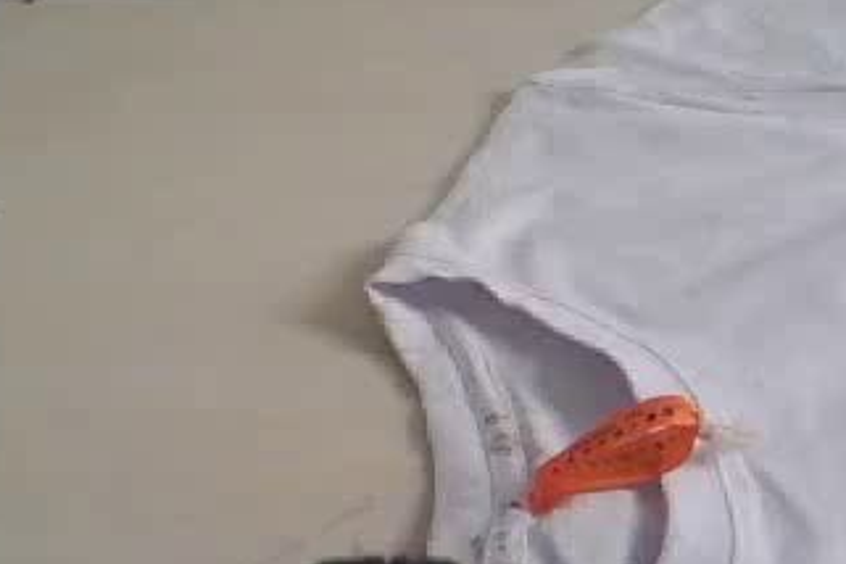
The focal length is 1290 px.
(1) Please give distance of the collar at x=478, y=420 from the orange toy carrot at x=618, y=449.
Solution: 53 mm.
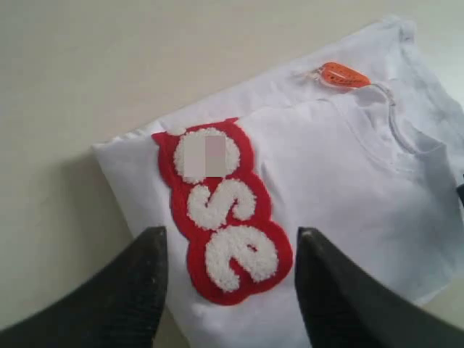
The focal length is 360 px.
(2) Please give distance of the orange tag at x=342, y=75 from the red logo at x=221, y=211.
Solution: 203 mm.
